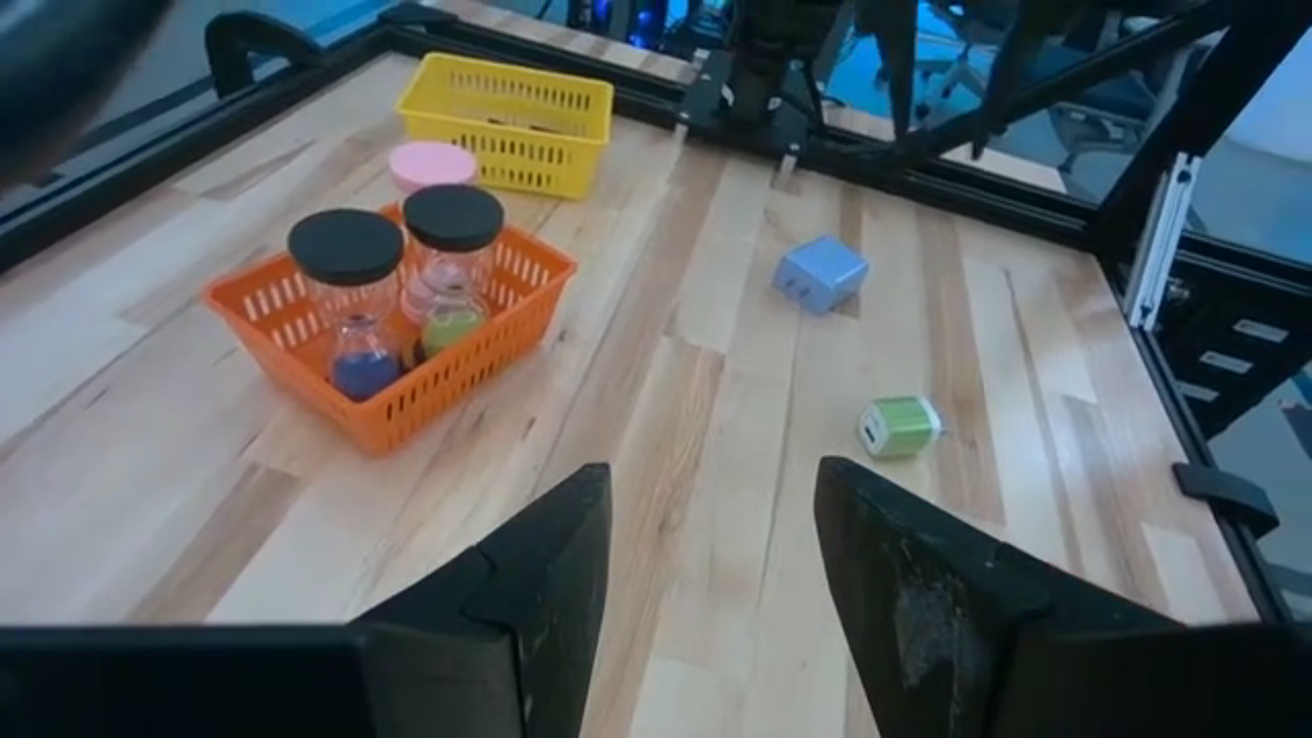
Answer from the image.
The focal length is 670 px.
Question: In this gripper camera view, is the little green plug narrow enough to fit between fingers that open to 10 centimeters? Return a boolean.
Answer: true

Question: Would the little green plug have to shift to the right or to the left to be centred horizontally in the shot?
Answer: left

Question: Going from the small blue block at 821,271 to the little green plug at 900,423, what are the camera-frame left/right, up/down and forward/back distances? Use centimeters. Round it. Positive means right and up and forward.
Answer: (2, -10, -9)

